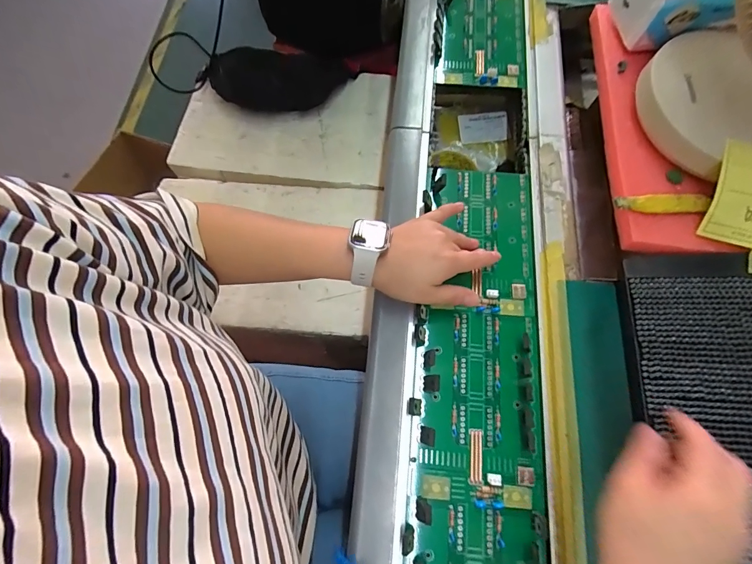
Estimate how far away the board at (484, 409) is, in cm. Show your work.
Endpoints: (475, 309), (475, 508)
Physical size ~ 19.2 cm
Apparent size = 508 - 309 = 199 px
Focal length ~ 390 px
Distance from the camera = focal length * physical size / apparent size = 390 * 19.2 / 199 = 37.6 cm
